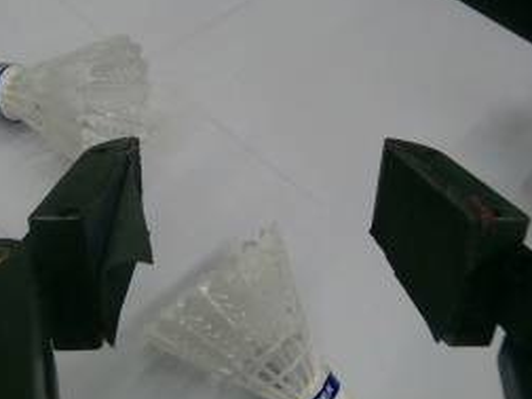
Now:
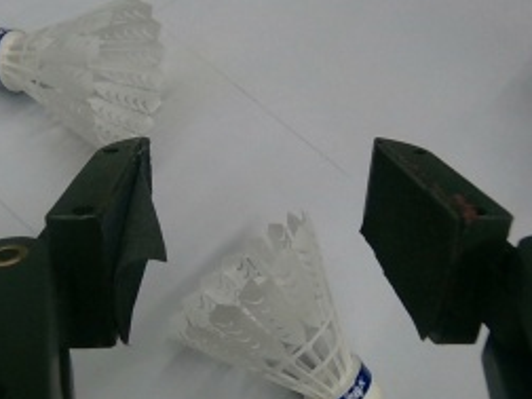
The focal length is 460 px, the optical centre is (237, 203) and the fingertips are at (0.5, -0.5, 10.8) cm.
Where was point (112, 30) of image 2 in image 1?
[105, 68]
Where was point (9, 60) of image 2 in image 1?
[9, 89]
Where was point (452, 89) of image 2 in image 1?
[418, 133]
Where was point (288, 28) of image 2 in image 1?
[267, 76]
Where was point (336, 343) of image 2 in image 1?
[304, 347]
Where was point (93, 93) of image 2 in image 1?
[84, 124]
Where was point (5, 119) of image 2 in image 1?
[1, 144]
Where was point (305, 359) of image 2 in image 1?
[273, 361]
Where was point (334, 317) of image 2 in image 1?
[303, 329]
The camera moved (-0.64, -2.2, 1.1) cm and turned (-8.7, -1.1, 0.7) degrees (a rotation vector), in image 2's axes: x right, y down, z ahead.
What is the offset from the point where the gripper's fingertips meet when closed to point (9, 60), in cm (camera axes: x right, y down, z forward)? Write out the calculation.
Match in image 1: (9, 89)
Lens distortion: small
Without the rotation = (9, 89) rotated by (8.7, 1.1, -0.7) degrees = (7, 16)
Parallax in y = 16 - 60 = -44 px
Pixels from centre = 16 - 203 = -187 px
Depth = (focal length * move down - pixels from centre * move ahead) / parallax = (460 * (-2.2) - (-187) * 1.1) / (-44) = (-1012 - (-205.7)) / (-44) = -806.3 / (-44) = 18.3 cm
Right of the camera = (x - centre x) * depth / focal length = (9 - 237) * 18.3 / 460 = -9.1 cm
Down from the camera = (y - centre y) * depth / focal length = (60 - 203) * 18.3 / 460 = -5.7 cm
Offset = (right, down, depth) - fingertips = (-9.1, -5.7, 18.3) - (0.5, -0.5, 10.8) = (-9.6, -5.2, 7.5) cm
Is that point where the fingertips would close? no
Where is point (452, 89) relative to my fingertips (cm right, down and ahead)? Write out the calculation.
Match in image 1: (418, 133)
Lens distortion: small
Without the rotation = (418, 133) rotated by (8.7, 1.1, -0.7) degrees = (434, 56)
Parallax in y = 56 - 89 = -33 px
Pixels from centre = 56 - 203 = -147 px
Depth = (focal length * move down - pixels from centre * move ahead) / parallax = (460 * (-2.2) - (-147) * 1.1) / (-33) = (-1012 - (-161.7)) / (-33) = -850.3 / (-33) = 25.8 cm
Right of the camera = (x - centre x) * depth / focal length = (452 - 237) * 25.8 / 460 = 12.1 cm
Down from the camera = (y - centre y) * depth / focal length = (89 - 203) * 25.8 / 460 = -6.4 cm
Offset = (right, down, depth) - fingertips = (12.1, -6.4, 25.8) - (0.5, -0.5, 10.8) = (11.6, -5.9, 15.0) cm
Is that point where the fingertips would close? no
